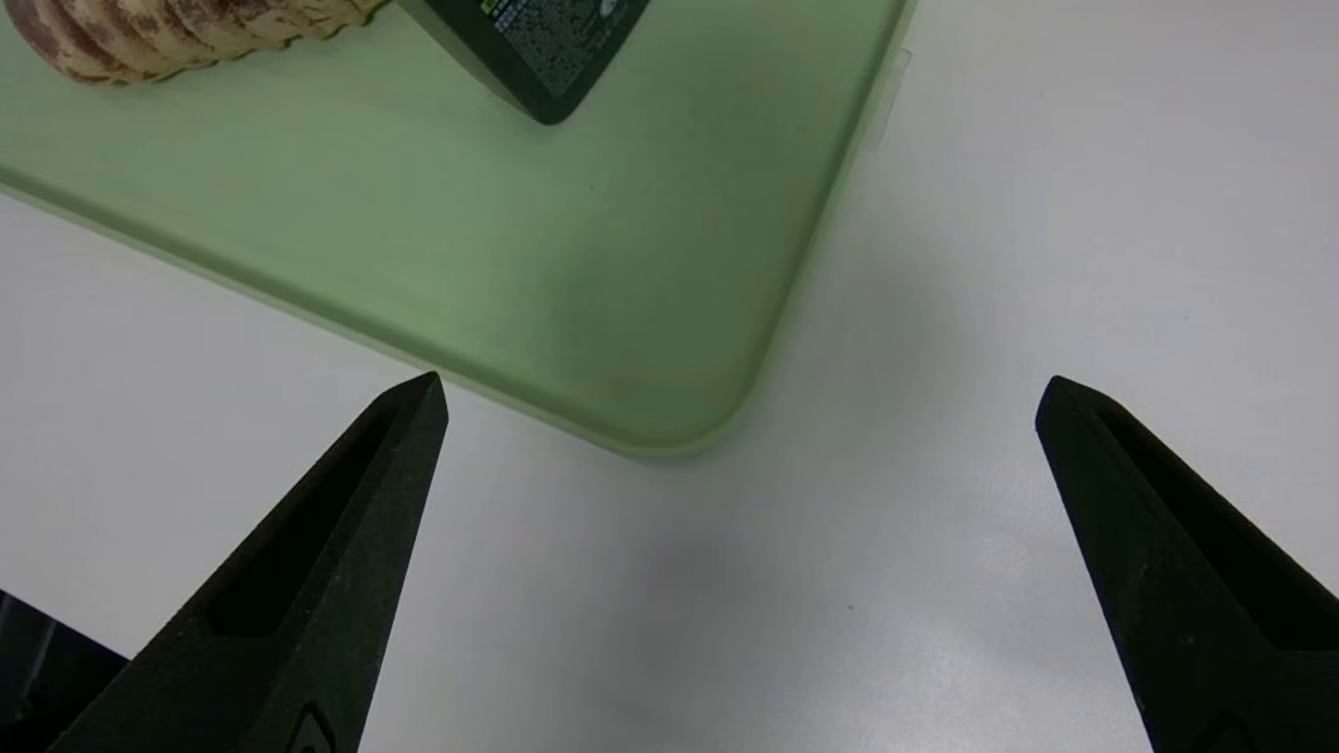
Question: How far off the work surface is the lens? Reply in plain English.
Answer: It's 23.6 cm up.

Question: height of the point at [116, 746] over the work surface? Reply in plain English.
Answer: It's 18.4 cm up.

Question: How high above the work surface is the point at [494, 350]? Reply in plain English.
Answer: Its height is 0.0 cm.

